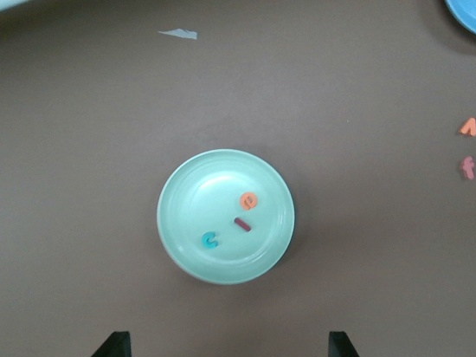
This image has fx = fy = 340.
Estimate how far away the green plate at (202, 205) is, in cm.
49.2
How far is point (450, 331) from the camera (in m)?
0.542
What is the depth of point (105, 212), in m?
0.505
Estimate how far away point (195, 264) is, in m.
0.503
